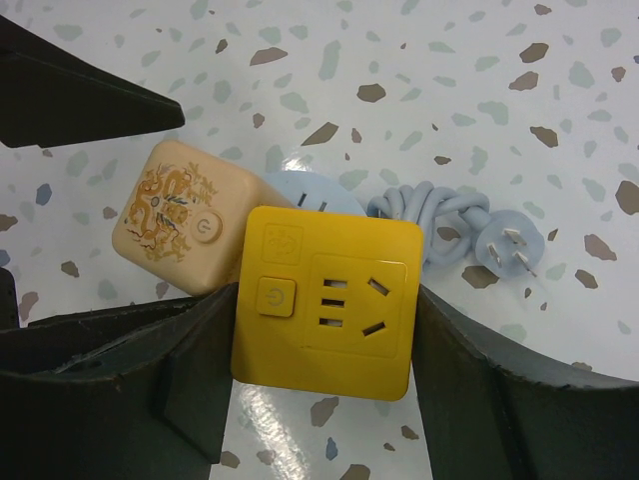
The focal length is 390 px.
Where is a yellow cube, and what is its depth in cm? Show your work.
Position in the image: (326, 297)
Edge pixels: (316, 391), (337, 214)
Size in the image = √((337 - 316)² + (391 - 214)²) = 178 px
Physical size ≈ 5.8 cm
Depth = focal length × physical size / size in the image = 390 × 5.8 / 178 = 12.7 cm
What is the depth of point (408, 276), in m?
0.127
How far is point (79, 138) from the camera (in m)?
0.175
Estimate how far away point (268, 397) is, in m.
0.233
